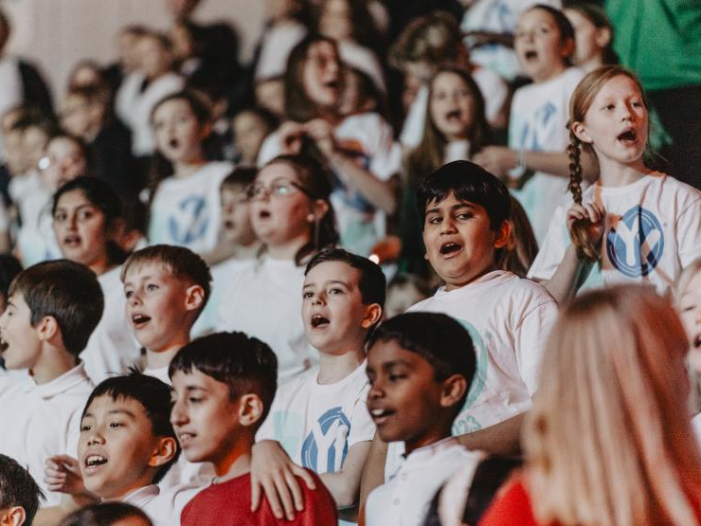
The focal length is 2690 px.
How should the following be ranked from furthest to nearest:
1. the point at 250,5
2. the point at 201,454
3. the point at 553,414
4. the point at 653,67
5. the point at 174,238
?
the point at 250,5 → the point at 174,238 → the point at 653,67 → the point at 201,454 → the point at 553,414

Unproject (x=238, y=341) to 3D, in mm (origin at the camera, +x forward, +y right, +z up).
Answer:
(7476, -312, -218)

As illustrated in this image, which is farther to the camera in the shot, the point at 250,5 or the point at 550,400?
the point at 250,5

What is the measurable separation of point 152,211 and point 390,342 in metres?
6.69

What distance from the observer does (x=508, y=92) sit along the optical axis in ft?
42.5

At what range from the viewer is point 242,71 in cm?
1723

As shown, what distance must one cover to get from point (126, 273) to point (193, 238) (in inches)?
139

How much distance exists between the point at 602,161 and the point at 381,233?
4065 millimetres

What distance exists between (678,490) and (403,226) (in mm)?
7189

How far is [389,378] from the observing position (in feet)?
20.6

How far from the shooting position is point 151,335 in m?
9.12

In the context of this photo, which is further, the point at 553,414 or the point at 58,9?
the point at 58,9

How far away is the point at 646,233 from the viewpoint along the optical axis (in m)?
8.24

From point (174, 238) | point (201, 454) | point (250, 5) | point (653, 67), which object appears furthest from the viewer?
point (250, 5)

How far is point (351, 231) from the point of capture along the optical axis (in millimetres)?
12391

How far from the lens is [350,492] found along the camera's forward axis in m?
7.48

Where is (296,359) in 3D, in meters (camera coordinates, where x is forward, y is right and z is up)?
(9.94, -0.20, -0.36)

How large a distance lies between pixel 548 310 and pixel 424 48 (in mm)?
6068

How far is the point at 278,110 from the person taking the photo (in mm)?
14851

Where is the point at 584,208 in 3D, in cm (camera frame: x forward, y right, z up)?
(825, 72, 17)

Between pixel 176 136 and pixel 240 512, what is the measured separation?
6.63 metres

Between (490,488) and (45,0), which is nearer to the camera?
(490,488)

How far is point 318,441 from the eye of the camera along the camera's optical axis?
8015 millimetres
